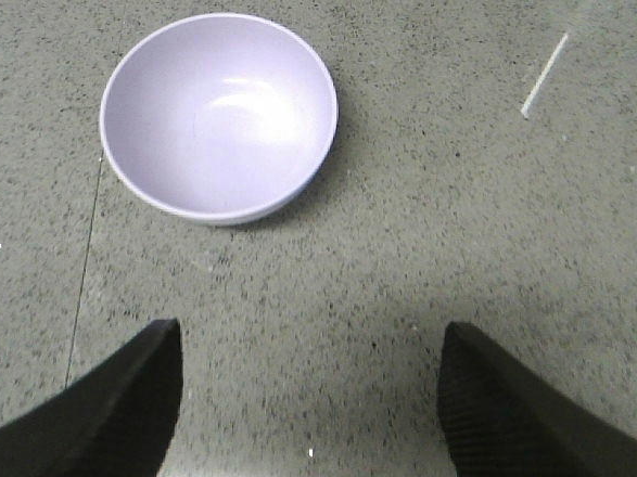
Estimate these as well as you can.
Is the spot at pixel (186, 0) more distant from the camera than 0.53 metres? No.
Tell me the distance from the viewpoint to the spot at pixel (221, 30). Use m. Roughly is fine. 0.33
For this image, determine the depth of the spot at pixel (247, 54). Use m. Roughly is fine. 0.34
Estimate the depth separation of the spot at pixel (38, 62) relative to the spot at pixel (469, 286). Use m. Roughly is fine. 0.05
Give me the depth of the spot at pixel (430, 9). Use m. Roughly is fine. 0.40
